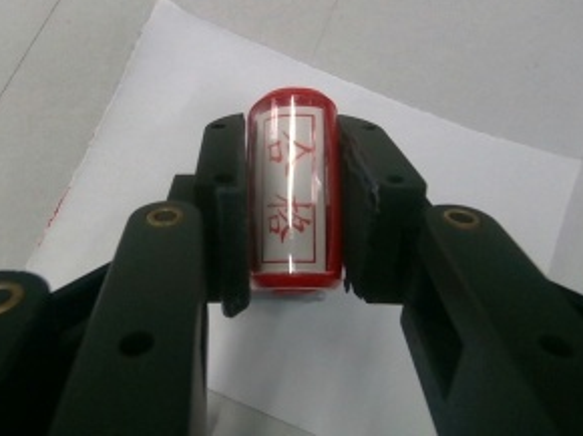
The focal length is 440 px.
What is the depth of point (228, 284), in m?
0.090
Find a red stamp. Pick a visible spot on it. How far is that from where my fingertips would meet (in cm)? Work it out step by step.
Where the fingertips would meet: pixel (278, 176), depth: about 10.8 cm
Red stamp: pixel (292, 195), depth: about 10.1 cm
Ahead = object depth - fingertip depth = 10.1 - 10.8 = -0.7 cm
Right of the fingertips: about 0.3 cm
Down from the fingertips: about 0.5 cm
Total distance = sqrt(ahead^2 + right^2 + down^2) = sqrt((-0.7)^2 + 0.3^2 + 0.5^2) = 0.9 cm
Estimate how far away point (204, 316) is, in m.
0.064
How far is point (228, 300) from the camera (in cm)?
9.2
